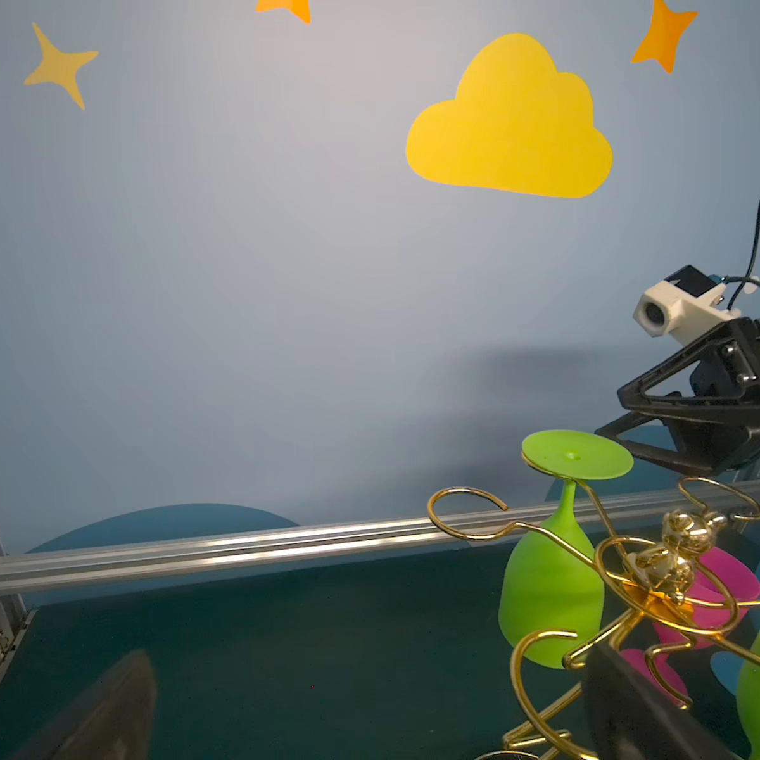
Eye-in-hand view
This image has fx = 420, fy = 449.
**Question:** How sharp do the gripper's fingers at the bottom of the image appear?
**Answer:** They appear blurred.

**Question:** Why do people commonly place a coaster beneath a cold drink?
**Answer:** To protect the surface from moisture.

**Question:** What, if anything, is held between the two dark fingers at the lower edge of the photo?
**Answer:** The gripper does not appear to be holding anything between its fingers.

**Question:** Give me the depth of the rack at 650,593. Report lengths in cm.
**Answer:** 21.0

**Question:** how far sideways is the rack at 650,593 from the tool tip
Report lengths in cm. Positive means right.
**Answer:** 14.2

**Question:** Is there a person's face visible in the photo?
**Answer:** No, there is not.

